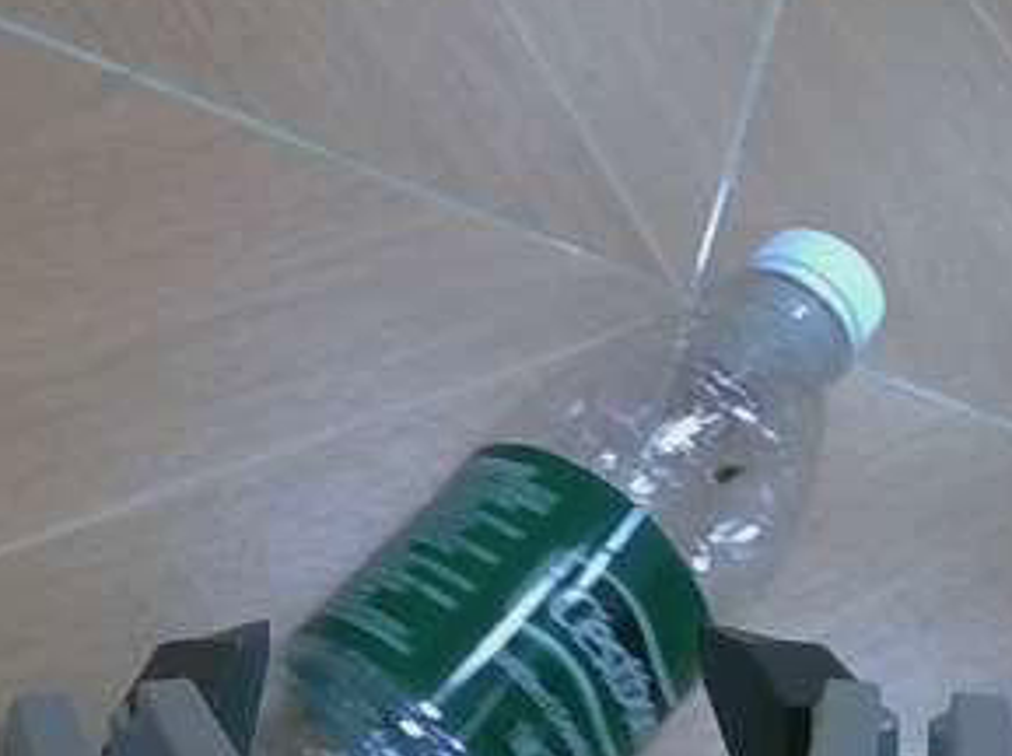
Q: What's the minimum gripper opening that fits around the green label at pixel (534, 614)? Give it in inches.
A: 2.2in.
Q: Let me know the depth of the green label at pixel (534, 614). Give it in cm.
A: 22.9cm.
